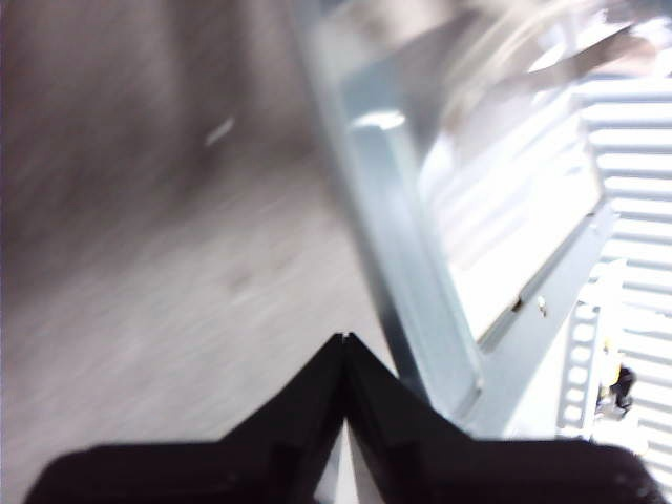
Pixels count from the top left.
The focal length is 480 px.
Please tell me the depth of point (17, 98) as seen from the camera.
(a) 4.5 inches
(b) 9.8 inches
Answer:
a
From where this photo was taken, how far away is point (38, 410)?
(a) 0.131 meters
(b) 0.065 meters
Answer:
a
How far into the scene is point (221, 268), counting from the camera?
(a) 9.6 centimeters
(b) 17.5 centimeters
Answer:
b
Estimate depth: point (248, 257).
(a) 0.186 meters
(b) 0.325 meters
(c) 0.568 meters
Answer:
a
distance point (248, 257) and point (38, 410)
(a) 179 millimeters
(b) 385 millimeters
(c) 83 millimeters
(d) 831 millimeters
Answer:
c
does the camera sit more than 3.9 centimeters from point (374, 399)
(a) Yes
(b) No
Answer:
a
